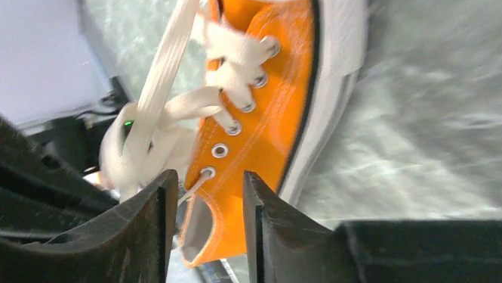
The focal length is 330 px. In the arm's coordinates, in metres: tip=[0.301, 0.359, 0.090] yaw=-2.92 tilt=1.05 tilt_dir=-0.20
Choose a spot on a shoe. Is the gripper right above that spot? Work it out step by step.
Shoe: pixel (280, 28)
Going straight down, the gripper lands at: (295, 146)
Offset right in the image: about -0.004 m
Offset up in the image: about 0.061 m
Image right, in the arm's axes = (cos(yaw), sin(yaw)) = (cos(-2.92), sin(-2.92)) = (-0.976, -0.220)
Image up, in the arm's axes = (-sin(yaw), cos(yaw)) = (0.220, -0.976)
Move = offset right * image right + offset up * image up = -0.004 * (-0.976, -0.220) + 0.061 * (0.220, -0.976) = (0.017, -0.059) m
Target = tip + move = (0.301, 0.359) + (0.017, -0.059) = (0.318, 0.300) m
Length of the move = sqrt(0.017^2 + (-0.059)^2) = 0.061 m
Lined up (within 0.02 m)? 0.061 >= 0.02, so no
